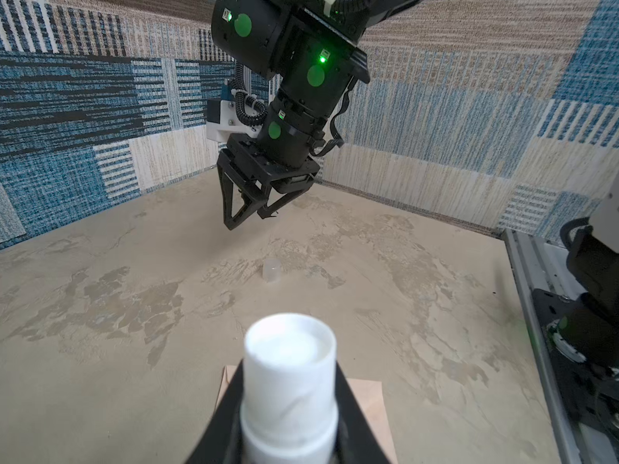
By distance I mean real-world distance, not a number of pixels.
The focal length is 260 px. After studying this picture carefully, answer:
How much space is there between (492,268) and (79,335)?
612 millimetres

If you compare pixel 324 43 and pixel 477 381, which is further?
pixel 477 381

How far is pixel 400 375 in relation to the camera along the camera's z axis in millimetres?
296

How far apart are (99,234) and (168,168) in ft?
0.849

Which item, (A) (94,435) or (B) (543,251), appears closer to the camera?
(A) (94,435)

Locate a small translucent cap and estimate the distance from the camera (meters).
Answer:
[271, 269], 0.400 meters

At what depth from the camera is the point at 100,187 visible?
1.637 ft

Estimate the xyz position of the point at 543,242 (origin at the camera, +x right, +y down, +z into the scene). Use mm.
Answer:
(480, 19, 582)

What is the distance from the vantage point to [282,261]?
42.5 centimetres

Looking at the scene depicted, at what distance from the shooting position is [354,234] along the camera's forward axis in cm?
51.9

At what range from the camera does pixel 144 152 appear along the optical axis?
0.562 metres

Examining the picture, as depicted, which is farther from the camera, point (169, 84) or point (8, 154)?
point (169, 84)

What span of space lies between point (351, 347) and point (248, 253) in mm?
212

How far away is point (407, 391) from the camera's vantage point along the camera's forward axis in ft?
0.928

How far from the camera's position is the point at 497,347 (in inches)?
13.61

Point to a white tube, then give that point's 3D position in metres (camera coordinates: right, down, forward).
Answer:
(289, 385), at (-0.005, 0.032, 0.059)

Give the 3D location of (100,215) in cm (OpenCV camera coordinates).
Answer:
(-39.9, -3.0, 46.3)

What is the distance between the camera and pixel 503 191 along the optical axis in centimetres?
58.7

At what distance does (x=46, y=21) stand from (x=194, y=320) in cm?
48.9
